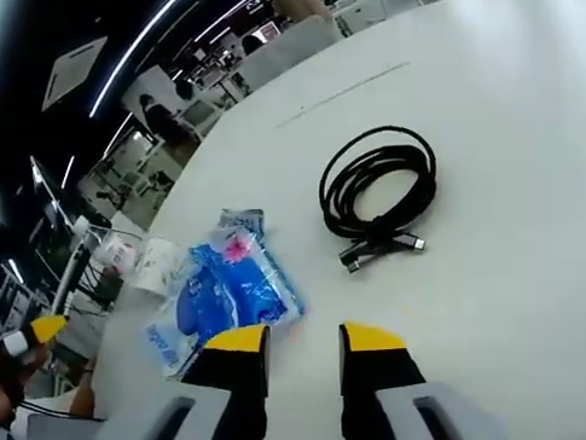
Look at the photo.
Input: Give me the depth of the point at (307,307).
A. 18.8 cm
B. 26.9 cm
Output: A. 18.8 cm
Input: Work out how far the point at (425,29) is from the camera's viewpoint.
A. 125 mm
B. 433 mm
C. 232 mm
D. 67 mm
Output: B. 433 mm
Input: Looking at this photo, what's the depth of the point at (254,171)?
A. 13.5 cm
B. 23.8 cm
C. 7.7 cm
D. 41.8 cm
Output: D. 41.8 cm
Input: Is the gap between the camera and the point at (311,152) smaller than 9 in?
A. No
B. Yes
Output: A. No
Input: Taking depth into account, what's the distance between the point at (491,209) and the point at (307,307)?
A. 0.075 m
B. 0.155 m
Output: B. 0.155 m
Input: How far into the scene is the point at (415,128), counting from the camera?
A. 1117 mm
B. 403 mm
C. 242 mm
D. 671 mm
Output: C. 242 mm
